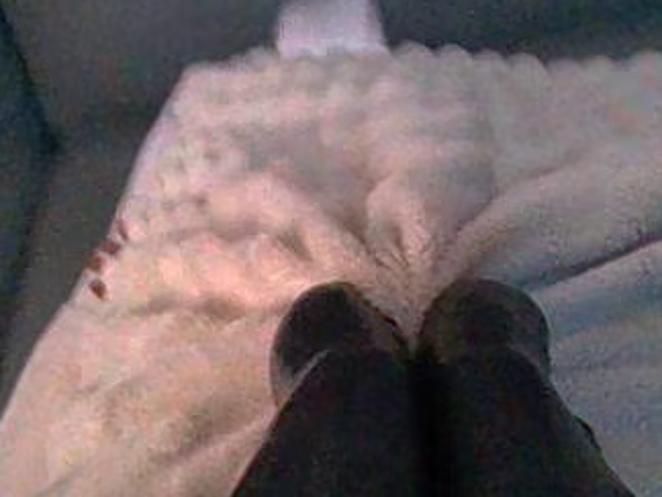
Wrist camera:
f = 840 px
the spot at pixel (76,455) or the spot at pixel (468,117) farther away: the spot at pixel (468,117)
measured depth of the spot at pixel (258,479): 3 inches
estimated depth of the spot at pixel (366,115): 6 inches
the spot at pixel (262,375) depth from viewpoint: 4 inches
